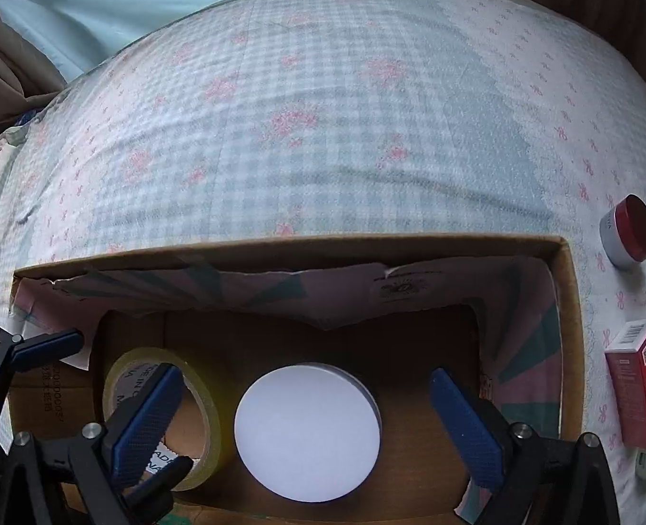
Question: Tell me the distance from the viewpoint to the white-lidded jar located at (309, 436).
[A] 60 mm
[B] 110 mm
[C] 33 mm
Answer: B

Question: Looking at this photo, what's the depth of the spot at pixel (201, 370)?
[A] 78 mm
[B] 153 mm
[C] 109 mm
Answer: B

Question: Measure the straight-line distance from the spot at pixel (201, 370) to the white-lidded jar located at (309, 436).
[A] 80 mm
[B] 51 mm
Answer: A

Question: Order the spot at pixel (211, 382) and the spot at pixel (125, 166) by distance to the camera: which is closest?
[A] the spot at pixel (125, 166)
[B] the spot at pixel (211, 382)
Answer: B

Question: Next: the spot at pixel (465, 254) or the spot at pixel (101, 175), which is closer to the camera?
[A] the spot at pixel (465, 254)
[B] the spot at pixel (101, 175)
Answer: A

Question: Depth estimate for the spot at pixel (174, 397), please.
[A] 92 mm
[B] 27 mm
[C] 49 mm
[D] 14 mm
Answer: A

